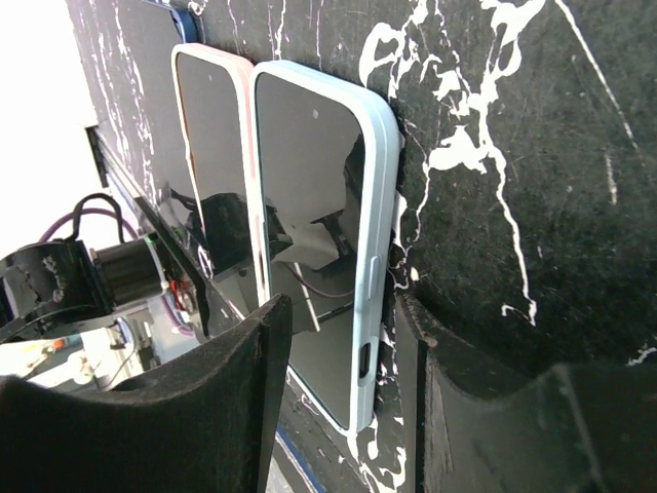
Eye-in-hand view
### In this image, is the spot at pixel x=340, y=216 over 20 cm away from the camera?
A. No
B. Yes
A

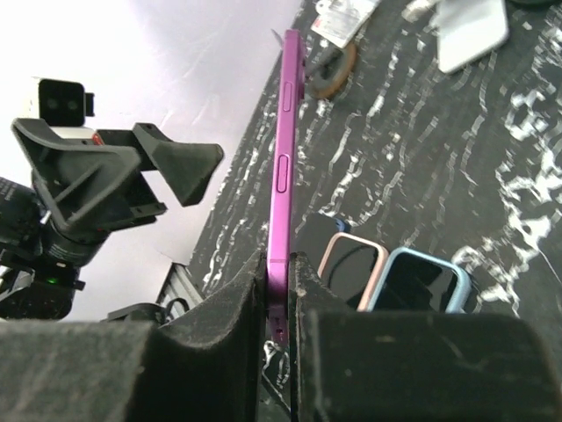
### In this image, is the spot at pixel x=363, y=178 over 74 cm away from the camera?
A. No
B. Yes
A

